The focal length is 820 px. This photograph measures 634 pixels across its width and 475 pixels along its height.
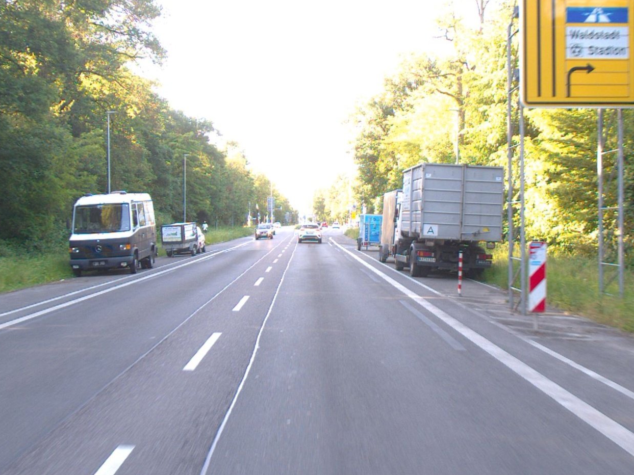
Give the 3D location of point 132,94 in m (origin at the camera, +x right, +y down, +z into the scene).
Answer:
(-12.37, -9.19, 55.34)

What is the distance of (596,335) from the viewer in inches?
471

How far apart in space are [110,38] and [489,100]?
2457 centimetres

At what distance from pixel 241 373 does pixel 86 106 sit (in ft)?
158

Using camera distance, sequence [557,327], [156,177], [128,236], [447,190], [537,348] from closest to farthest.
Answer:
[537,348] < [557,327] < [447,190] < [128,236] < [156,177]

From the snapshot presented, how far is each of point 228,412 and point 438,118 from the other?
68.6 m

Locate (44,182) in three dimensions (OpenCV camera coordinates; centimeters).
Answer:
(-1369, -264, 4152)

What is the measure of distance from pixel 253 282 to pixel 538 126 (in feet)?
67.1

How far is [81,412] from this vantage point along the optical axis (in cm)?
683

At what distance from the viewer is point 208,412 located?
6737mm

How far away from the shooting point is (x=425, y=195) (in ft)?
76.1

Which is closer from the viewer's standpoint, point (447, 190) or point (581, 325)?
point (581, 325)

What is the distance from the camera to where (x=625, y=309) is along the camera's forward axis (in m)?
12.0

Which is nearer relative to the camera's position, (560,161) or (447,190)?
(447,190)

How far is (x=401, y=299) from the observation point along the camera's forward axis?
54.9 ft

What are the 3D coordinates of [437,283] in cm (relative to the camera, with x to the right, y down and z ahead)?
(313, 114, 2130)

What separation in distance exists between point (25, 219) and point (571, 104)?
34.5m

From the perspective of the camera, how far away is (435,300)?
1679cm

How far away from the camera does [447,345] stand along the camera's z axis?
34.2 ft

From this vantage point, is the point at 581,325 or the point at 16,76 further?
the point at 16,76

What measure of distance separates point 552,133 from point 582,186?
3416 mm

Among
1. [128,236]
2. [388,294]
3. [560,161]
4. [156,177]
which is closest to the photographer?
[388,294]

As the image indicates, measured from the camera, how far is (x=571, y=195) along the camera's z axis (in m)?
31.5
